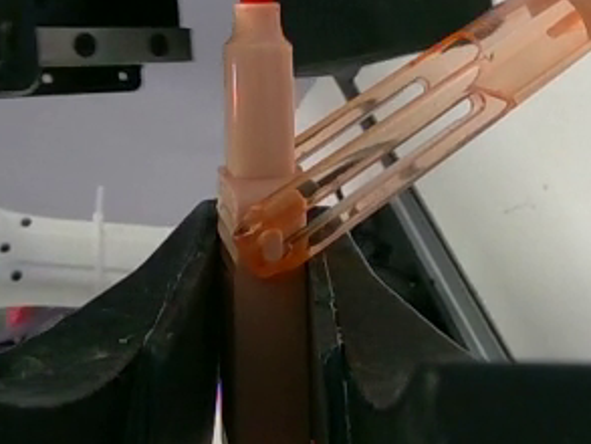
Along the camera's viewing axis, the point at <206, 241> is 12.6 cm out.
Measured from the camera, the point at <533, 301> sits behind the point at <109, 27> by 32.7 cm.
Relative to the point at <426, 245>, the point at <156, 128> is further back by 19.6 cm.
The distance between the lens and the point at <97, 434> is 6.7 cm.
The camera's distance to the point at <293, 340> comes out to 11.9 cm.
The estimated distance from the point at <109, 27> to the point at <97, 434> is 14.7 cm.
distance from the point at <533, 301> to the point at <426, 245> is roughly 11.2 cm
